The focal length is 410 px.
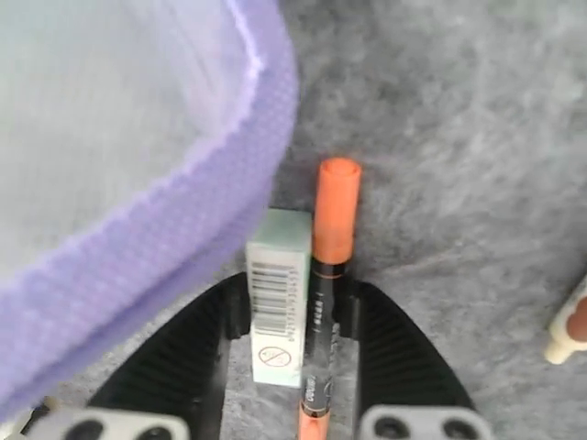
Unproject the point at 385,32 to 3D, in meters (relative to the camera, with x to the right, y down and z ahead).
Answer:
(0.017, -0.039, 0.086)

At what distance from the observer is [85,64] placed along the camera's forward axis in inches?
3.90

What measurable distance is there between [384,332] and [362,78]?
0.196 ft

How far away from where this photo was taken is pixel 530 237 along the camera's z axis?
107 millimetres

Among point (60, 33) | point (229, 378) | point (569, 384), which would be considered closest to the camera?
point (60, 33)

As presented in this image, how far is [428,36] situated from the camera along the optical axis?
85 mm

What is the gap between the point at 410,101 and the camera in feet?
0.31

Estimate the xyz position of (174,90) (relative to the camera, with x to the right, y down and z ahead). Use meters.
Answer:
(-0.030, -0.031, 0.097)

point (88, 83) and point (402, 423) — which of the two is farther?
point (88, 83)

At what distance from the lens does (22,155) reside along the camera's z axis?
0.389ft

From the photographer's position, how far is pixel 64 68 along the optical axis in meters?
0.10

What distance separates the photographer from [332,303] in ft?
0.38

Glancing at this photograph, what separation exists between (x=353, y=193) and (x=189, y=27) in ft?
0.17

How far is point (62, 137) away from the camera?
112 millimetres

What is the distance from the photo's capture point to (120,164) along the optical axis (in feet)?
0.37

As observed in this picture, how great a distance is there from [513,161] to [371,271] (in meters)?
0.05

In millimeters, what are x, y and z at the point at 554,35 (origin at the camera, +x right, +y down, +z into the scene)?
(49, -36, 80)

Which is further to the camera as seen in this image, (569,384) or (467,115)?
(569,384)

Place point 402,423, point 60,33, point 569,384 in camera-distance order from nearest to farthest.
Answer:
point 402,423, point 60,33, point 569,384

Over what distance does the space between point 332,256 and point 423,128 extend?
0.04m

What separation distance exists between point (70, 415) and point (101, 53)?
0.08 meters

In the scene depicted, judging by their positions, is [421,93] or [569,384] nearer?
[421,93]

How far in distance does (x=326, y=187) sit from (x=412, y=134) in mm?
24
